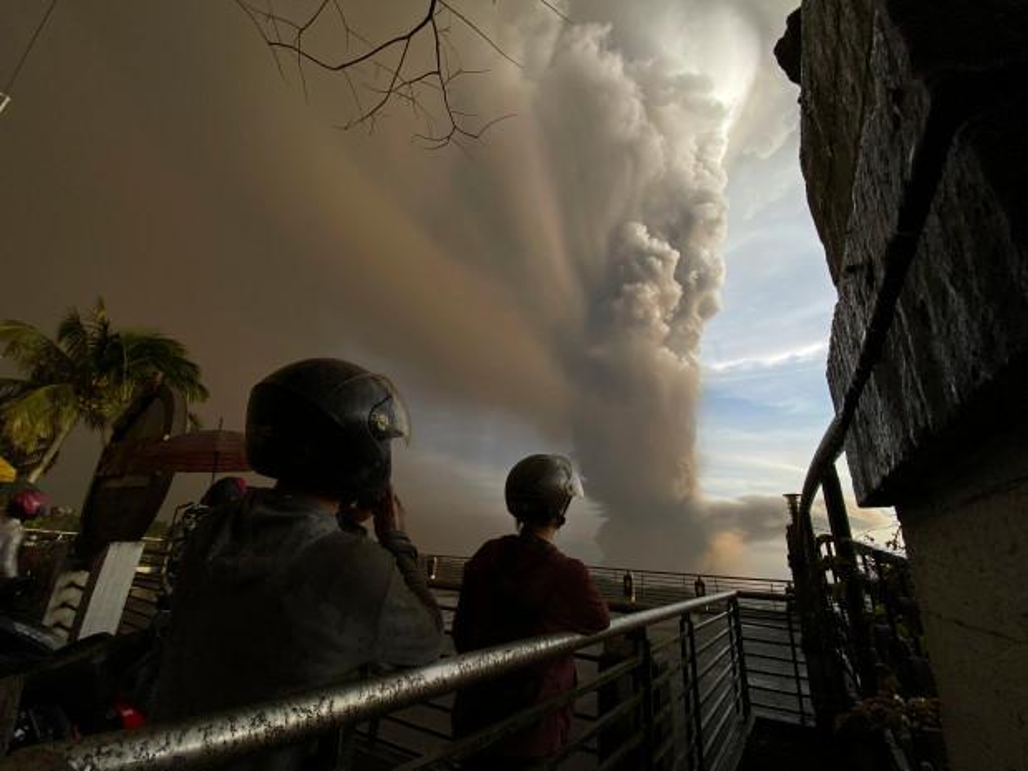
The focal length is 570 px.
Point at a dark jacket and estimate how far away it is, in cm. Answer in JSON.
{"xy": [514, 614], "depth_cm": 165.5}
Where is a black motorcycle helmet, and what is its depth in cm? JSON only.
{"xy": [325, 428], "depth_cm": 119.0}
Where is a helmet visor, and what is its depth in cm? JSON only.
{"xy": [388, 413], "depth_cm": 132.4}
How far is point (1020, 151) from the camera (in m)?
0.601
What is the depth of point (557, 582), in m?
1.635
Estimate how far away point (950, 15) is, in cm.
65.0
